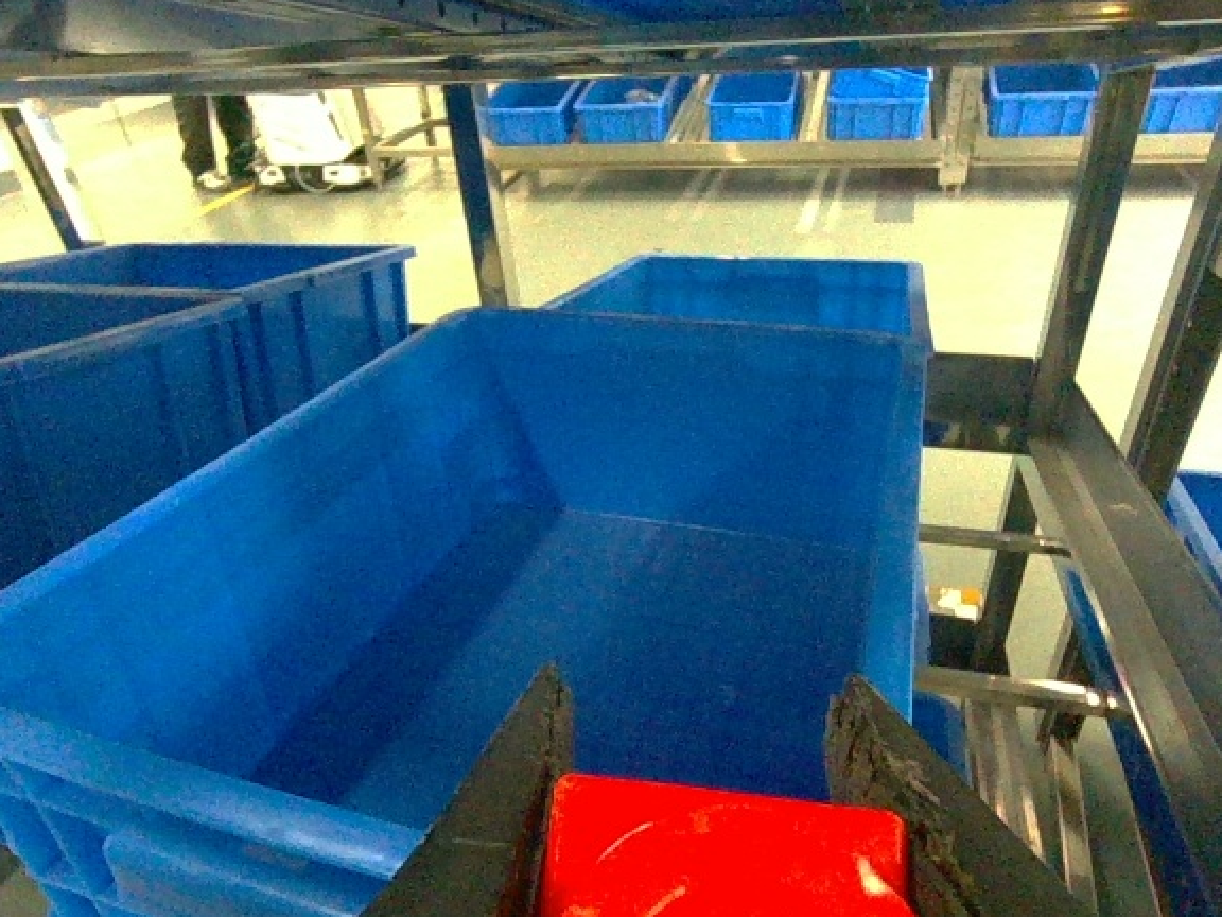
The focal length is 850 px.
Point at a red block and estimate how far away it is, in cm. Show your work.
Location: (724, 896)
Opposite edges: (542, 883), (909, 883)
Apparent span = 909 - 542 = 367 px
True span ≈ 2.9 cm
Depth = focal length * true span / apparent span = 850 * 2.9 / 367 = 6.7 cm
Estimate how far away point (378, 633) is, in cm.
52.7
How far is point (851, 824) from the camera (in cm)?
7.1
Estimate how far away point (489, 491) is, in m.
0.65
